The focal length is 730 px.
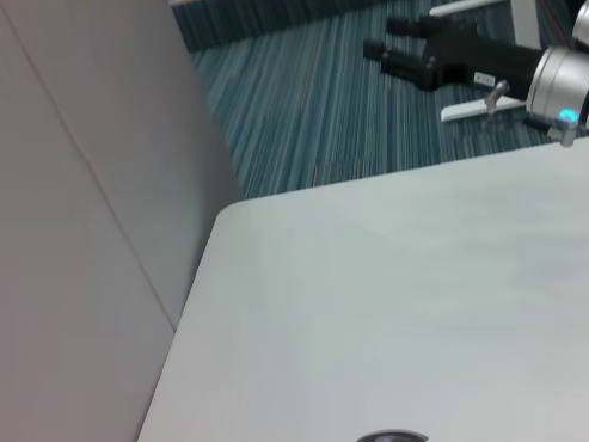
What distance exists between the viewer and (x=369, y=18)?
2754mm

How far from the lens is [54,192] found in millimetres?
549

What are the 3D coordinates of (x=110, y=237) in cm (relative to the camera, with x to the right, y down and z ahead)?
(-15.9, 1.4, 62.6)

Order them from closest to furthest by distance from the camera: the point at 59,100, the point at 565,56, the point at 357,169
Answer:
the point at 565,56 < the point at 59,100 < the point at 357,169

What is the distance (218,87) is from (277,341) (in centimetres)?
208.5

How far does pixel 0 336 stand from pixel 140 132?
12.02 inches

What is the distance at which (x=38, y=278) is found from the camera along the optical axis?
514 mm

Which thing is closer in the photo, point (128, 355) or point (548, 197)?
point (128, 355)

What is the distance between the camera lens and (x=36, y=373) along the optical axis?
499 mm

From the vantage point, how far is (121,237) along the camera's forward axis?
644 millimetres

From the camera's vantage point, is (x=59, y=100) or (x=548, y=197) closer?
(x=59, y=100)

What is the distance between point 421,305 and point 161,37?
42.4 cm

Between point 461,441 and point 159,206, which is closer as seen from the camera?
point 461,441

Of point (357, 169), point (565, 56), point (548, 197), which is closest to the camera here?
point (565, 56)

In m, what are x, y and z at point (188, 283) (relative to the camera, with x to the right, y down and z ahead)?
(-0.114, 0.068, 0.778)

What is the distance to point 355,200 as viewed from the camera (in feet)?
2.695

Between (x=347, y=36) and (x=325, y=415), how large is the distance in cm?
225.9

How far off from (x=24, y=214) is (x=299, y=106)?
1.872 meters

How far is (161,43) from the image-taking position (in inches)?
32.46

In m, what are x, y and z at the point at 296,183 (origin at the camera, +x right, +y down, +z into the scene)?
(0.006, -0.102, 1.964)

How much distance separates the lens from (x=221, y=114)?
2.466 metres

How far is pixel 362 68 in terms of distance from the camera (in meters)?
2.427

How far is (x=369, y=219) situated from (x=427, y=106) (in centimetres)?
138.2
